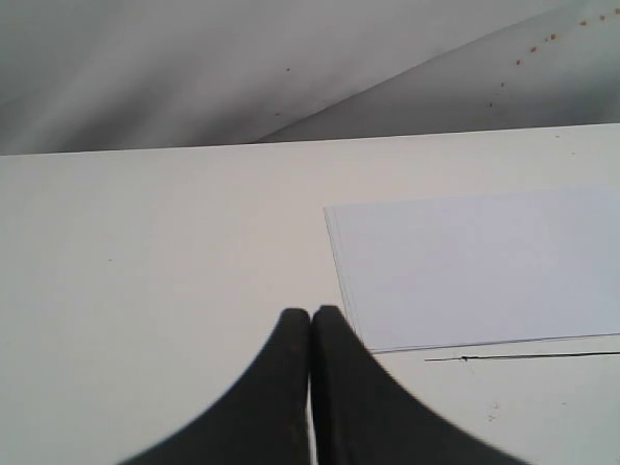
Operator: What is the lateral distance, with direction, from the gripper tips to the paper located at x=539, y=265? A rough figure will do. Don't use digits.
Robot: Right twenty centimetres
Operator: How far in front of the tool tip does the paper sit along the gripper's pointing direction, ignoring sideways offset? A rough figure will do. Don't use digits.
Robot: Thirty-one centimetres
